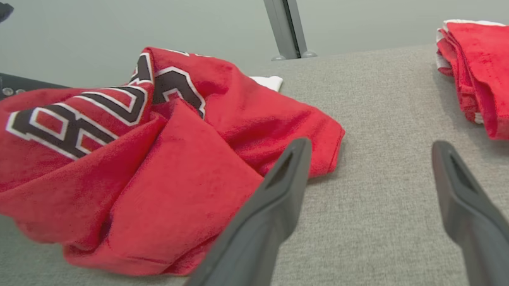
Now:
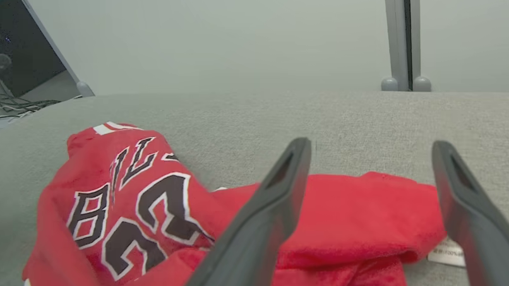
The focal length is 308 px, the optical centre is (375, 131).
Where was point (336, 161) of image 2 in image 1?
hidden
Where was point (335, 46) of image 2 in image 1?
[215, 30]
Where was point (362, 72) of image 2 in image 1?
[249, 54]
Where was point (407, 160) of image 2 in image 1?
hidden
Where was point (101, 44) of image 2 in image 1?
out of view
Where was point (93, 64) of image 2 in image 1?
out of view
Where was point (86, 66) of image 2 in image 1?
out of view
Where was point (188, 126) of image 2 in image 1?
hidden
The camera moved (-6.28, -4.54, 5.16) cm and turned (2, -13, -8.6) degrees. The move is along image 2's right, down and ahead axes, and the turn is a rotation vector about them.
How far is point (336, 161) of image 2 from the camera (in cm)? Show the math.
Match in image 1: hidden, so can't triangulate
Estimated depth ≈ 27.1 cm
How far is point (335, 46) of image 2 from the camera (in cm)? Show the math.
Match in image 1: (215, 30)
Lens distortion: small
Without the rotation = (215, 30) rotated by (-2, 13, 8.6) degrees = (311, 33)
Disparity in x = 311 − 335 = -24 px
Pixels from centre = 311 − 375 = -64 px
Depth = (focal length × move right − pixels from centre × move ahead) ÷ disparity = (308 × (-6.28) − (-64) × 5.16) ÷ (-24) = (-1934.24 − (-330.24)) ÷ (-24) = -1604 ÷ (-24) = 66.8 cm
